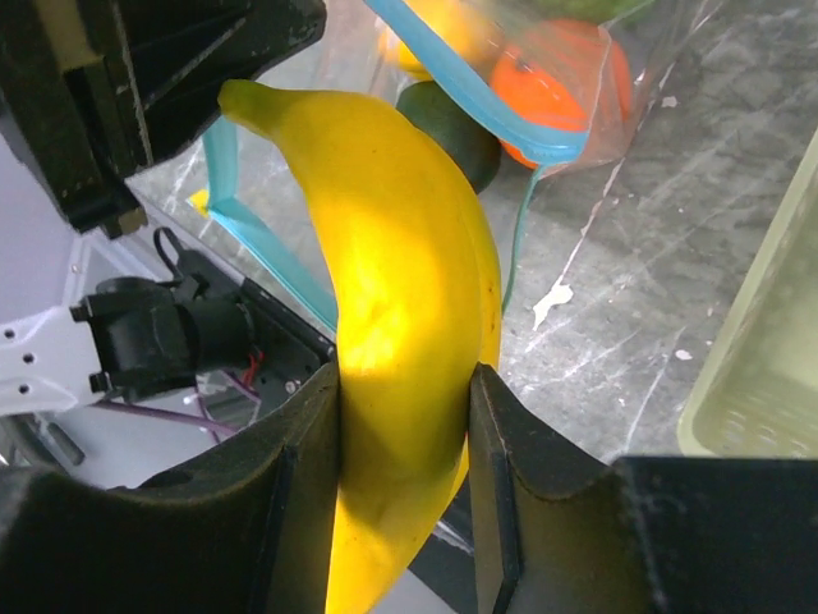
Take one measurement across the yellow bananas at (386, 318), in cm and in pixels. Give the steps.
Physical size ≈ 11.1 cm
Edges: (339, 91), (431, 532)
Size in the image = √((431 − 339)² + (532 − 91)²) = 450 px
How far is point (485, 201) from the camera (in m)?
0.364
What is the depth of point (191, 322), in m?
0.437
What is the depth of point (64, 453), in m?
0.698
